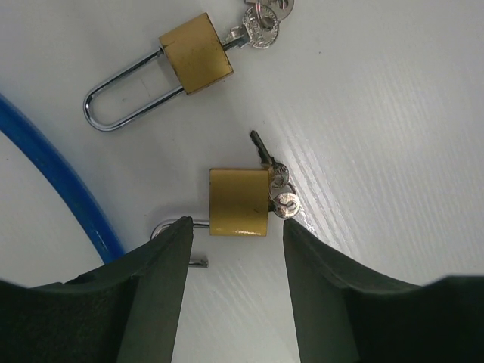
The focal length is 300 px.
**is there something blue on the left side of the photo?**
yes, a curved blue strip runs along the left side.

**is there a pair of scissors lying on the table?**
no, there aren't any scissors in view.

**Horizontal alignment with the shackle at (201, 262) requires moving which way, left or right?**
Left

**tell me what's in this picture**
two brass padlocks with keys in them lie on a pale surface, with a curved blue strip to the left and dark gripper fingers at the bottom.

